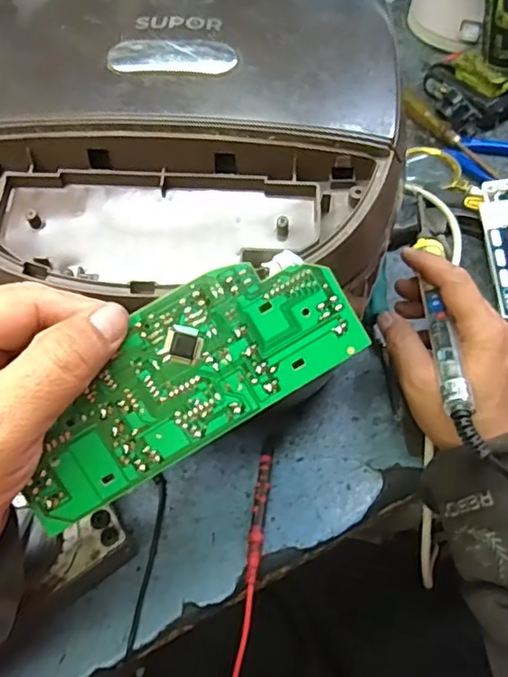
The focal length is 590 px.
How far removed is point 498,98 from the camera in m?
0.636

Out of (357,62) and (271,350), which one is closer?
(271,350)

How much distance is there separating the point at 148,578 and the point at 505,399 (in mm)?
261

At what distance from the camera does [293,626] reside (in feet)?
1.666

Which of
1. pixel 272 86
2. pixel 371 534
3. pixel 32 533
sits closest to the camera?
pixel 272 86

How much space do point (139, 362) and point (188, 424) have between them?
33mm

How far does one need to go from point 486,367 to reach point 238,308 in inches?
8.15

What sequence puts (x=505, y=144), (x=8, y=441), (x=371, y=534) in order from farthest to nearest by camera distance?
1. (x=505, y=144)
2. (x=371, y=534)
3. (x=8, y=441)

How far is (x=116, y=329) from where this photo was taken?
23.9cm

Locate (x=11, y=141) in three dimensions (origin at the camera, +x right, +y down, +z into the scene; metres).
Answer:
(-0.118, -0.096, 0.288)

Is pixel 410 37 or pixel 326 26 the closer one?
pixel 326 26

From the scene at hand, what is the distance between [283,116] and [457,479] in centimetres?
25.5

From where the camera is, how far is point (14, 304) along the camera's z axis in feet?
0.767

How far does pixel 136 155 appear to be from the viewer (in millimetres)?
288

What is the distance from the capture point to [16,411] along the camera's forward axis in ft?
0.696

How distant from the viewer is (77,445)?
0.255 metres

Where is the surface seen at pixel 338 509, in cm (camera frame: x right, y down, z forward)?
(5.9, 11.8, 42.0)

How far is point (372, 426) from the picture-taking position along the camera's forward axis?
0.456 meters

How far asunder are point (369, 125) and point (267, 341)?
0.124 meters

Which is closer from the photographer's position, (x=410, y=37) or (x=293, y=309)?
(x=293, y=309)

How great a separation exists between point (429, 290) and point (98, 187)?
0.240 meters

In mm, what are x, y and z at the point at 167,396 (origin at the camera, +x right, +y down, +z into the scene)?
(-36, 24, 254)

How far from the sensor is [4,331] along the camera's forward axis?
0.231 metres
